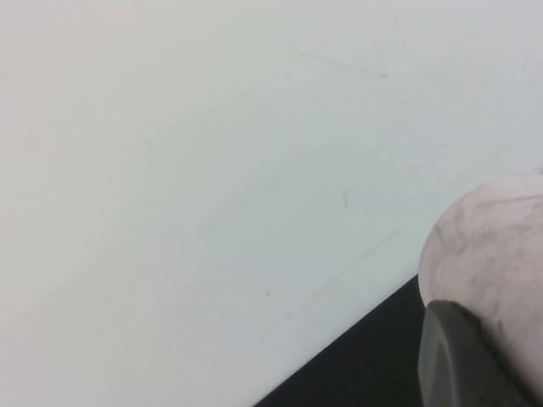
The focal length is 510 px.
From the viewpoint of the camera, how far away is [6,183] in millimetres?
307

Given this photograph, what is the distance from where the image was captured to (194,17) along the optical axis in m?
0.315

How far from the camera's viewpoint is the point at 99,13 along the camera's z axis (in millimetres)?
305

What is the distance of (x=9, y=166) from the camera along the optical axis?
306 mm

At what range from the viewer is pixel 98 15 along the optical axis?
0.305 m

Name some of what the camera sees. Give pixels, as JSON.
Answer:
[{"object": "cup wall", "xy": [496, 255]}]
